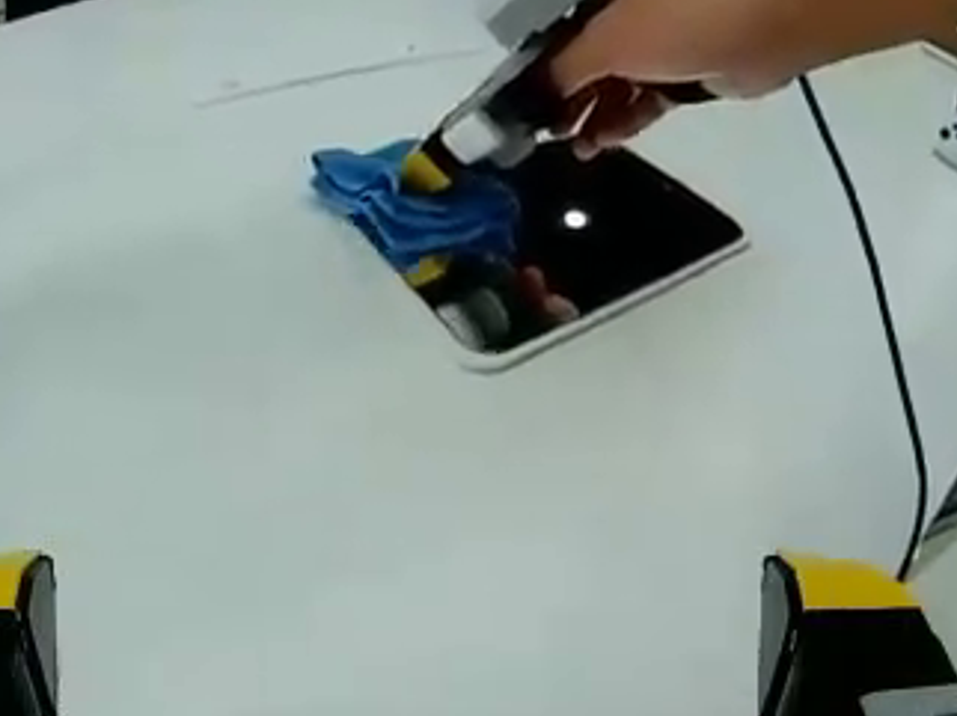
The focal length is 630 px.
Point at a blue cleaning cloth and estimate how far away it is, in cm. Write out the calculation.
Position in the image: (468, 215)
Edges: (337, 212), (511, 193)
Apparent size = √((511 − 337)² + (212 − 193)²) = 175 px
Actual size ≈ 10.8 cm
Depth = focal length × actual size / apparent size = 630 × 10.8 / 175 = 38.9 cm
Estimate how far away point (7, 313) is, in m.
0.33
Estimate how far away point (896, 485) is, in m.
0.23
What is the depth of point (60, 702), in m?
0.17
